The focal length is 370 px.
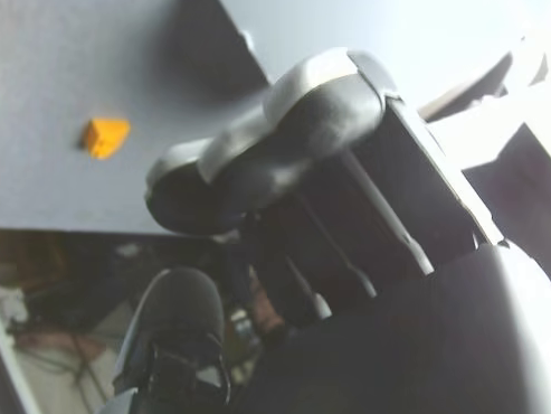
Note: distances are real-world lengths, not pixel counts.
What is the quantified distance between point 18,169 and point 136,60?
0.158m

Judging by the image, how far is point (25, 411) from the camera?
54.1cm

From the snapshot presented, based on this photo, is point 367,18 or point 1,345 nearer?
point 367,18

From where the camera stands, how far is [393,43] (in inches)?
8.41

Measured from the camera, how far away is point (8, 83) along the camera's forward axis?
29.4 centimetres

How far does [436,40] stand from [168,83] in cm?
24.6

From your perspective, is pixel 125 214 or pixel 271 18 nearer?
pixel 271 18

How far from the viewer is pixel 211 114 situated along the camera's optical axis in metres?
0.438

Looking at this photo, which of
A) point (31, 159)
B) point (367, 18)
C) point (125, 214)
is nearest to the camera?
point (367, 18)

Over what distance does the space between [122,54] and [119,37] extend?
0.62 inches

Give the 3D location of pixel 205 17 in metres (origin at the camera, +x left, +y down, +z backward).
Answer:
(0.054, -0.149, -0.318)

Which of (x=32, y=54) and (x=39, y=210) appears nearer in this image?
(x=32, y=54)

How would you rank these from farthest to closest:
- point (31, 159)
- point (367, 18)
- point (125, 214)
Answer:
1. point (125, 214)
2. point (31, 159)
3. point (367, 18)

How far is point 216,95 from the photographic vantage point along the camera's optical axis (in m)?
0.410

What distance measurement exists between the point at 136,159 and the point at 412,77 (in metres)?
0.339

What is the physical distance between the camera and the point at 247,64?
15.30 inches

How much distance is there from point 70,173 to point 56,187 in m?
0.024

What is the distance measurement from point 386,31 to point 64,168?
34.1 cm

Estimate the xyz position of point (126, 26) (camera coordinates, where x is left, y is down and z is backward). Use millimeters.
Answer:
(105, -129, -295)

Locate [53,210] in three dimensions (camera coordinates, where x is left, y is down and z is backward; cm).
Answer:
(25.4, 0.6, -46.5)

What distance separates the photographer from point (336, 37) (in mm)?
227

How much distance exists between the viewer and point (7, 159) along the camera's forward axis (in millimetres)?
360

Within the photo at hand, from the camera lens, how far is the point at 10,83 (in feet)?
0.967
